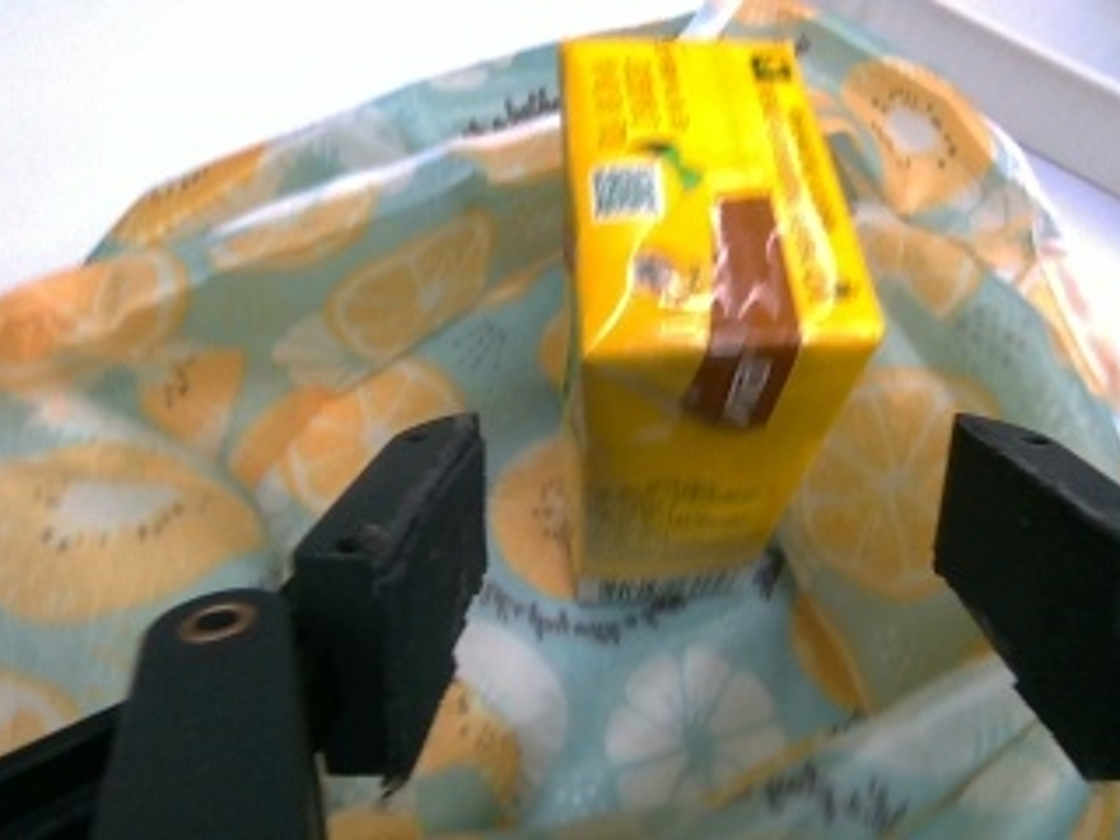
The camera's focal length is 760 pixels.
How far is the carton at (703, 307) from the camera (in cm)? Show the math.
Physical span ~ 3.9 cm
Endpoints: (577, 312), (878, 302)
Span in pixels = sqrt((878 - 577)**2 + (312 - 302)**2) = 301 px
Distance from the camera = focal length * physical span / span in pixels = 760 * 3.9 / 301 = 9.8 cm
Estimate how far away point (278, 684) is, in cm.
5.5
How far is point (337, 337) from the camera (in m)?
0.18
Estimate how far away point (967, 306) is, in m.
0.16
